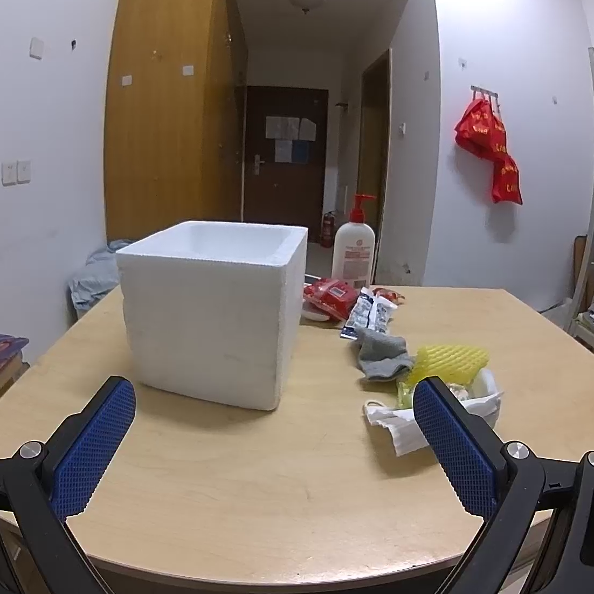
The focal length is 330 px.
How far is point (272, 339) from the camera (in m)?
0.297
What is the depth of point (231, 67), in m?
2.354
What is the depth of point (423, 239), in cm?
176.8
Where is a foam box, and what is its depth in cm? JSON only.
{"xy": [212, 294], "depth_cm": 29.3}
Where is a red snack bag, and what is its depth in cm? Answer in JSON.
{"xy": [332, 297], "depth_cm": 51.2}
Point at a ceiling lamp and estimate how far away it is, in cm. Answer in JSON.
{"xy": [302, 0], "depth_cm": 206.5}
